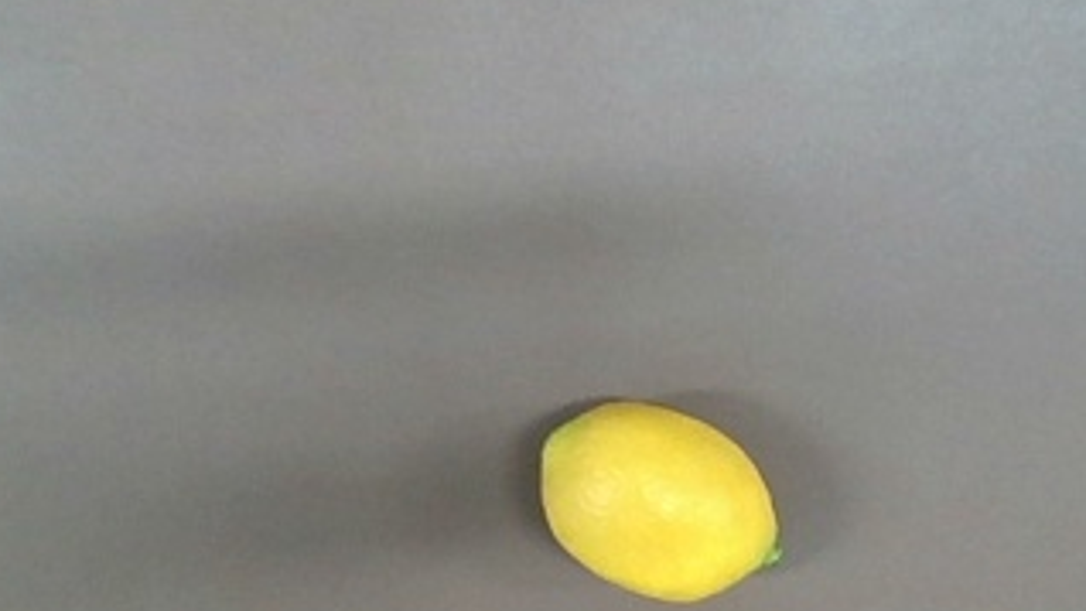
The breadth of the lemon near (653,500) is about 7.8 cm.
